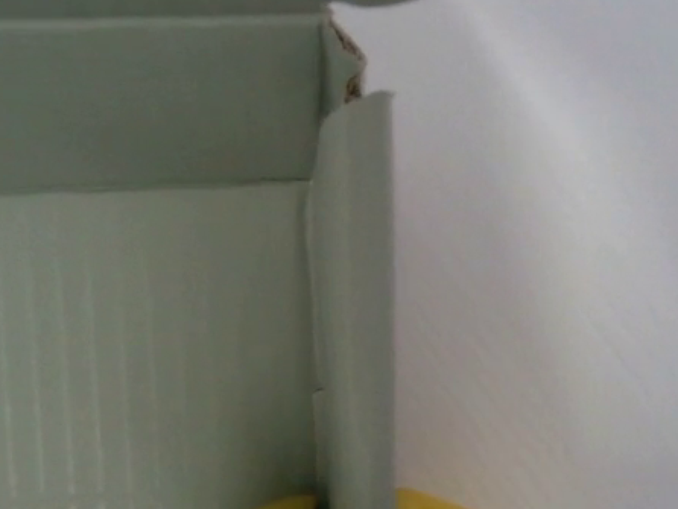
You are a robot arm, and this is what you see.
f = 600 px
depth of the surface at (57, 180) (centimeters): 9.9
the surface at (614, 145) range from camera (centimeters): 9.7
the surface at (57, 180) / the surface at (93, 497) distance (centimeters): 5.3
